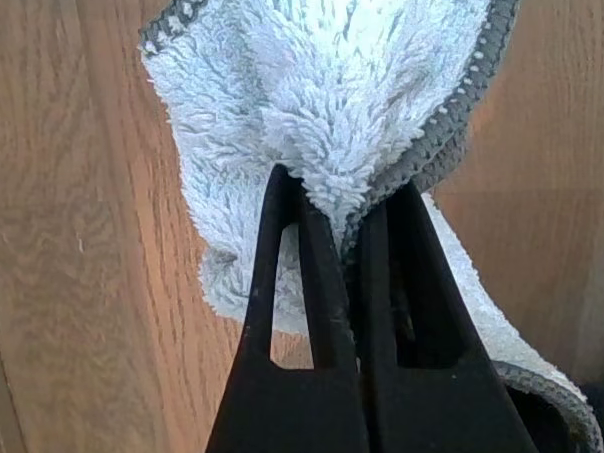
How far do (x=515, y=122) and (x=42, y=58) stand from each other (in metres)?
0.348

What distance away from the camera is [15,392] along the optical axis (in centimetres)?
58.1

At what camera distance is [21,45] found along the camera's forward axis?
1.463 feet

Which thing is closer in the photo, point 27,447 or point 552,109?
point 552,109

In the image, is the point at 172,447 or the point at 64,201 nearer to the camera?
the point at 64,201

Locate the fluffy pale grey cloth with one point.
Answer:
(332, 53)

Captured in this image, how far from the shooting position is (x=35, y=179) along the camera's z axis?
0.491 meters

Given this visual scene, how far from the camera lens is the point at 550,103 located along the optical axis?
484 mm

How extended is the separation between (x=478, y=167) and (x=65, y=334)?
36.9cm

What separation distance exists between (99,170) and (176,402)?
23.3 centimetres

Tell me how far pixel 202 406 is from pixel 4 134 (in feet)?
0.969

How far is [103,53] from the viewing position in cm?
45.3

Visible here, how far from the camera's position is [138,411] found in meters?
0.600

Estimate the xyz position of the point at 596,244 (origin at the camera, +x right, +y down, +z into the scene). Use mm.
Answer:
(240, 14, 538)

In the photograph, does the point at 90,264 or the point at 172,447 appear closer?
the point at 90,264

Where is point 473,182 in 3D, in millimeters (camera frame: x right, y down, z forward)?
(133, -35, 510)

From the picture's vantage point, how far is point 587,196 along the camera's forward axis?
20.43 inches

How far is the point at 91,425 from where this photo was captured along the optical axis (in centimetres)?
60.5
